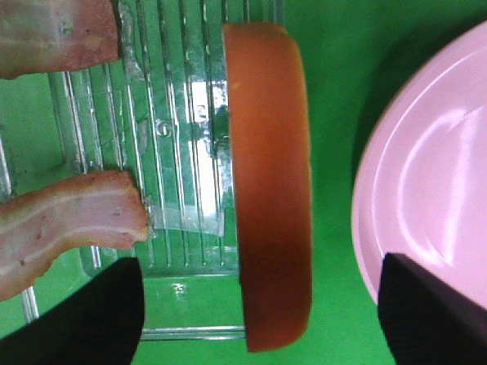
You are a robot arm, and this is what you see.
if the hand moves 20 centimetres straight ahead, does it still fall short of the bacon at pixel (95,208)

No

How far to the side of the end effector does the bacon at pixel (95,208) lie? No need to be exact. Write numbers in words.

Left: nine centimetres

